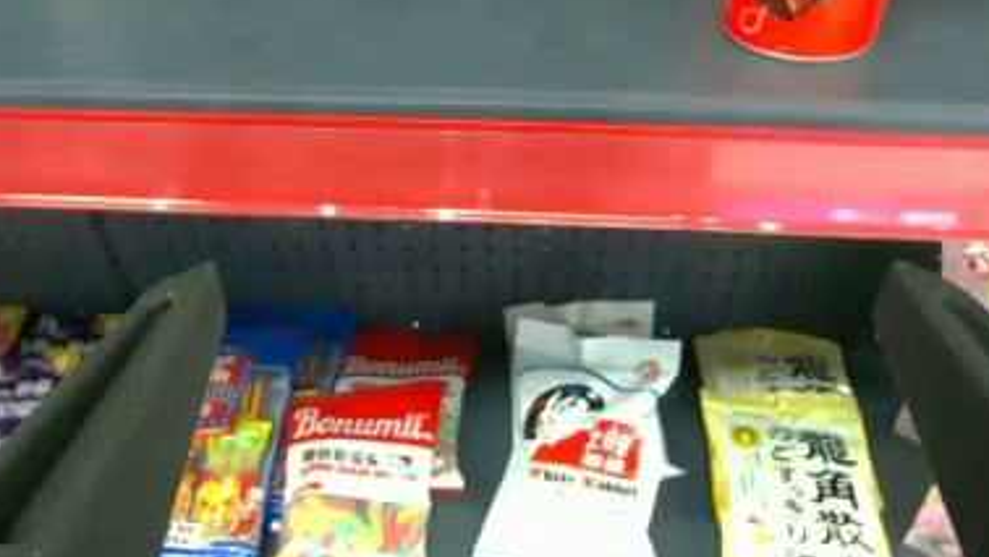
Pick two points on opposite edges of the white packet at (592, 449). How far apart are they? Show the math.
Real span ≈ 12.1 cm
Edges: (513, 441), (664, 458)
Apparent span = √((664 − 513)² + (458 − 441)²) = 152 px
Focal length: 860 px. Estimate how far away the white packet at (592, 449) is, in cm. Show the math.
Depth = focal length × real span ÷ apparent span = 860 × 12.1 ÷ 152 = 68.5 cm
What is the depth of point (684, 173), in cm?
33.1
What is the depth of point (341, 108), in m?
0.33
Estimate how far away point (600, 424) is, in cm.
67.7
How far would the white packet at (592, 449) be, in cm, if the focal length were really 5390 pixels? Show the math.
Depth = focal length × real span ÷ apparent span = 5390 × 12.1 ÷ 152 = 429.1 cm
